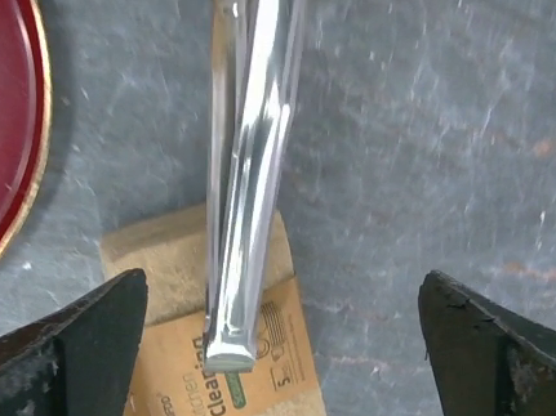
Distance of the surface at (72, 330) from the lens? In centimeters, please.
~10 centimeters.
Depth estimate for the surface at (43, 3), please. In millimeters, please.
~271 millimeters.
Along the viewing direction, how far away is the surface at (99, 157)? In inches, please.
~12 inches.
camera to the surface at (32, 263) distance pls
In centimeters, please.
~29 centimeters.
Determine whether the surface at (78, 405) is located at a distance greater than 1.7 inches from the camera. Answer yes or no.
Yes.
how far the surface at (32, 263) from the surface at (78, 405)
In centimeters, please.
~22 centimeters.
